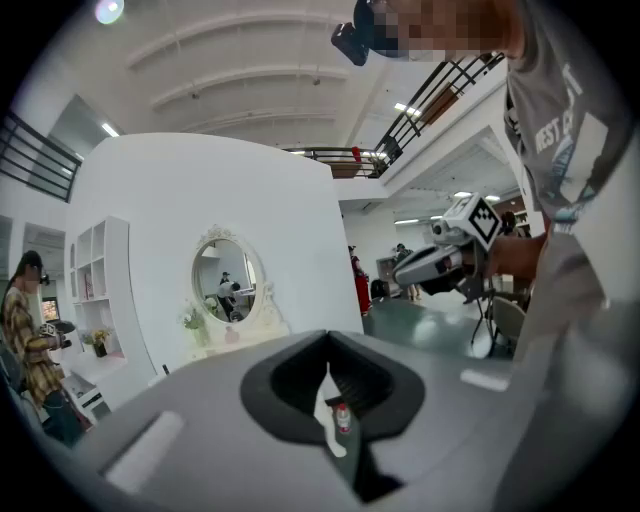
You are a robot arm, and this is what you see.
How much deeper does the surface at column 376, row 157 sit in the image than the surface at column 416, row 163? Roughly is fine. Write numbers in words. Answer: nine hundred ninety-two millimetres
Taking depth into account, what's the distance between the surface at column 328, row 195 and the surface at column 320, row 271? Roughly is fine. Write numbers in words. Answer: six hundred four millimetres
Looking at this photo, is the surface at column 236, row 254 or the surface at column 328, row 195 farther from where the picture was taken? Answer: the surface at column 328, row 195
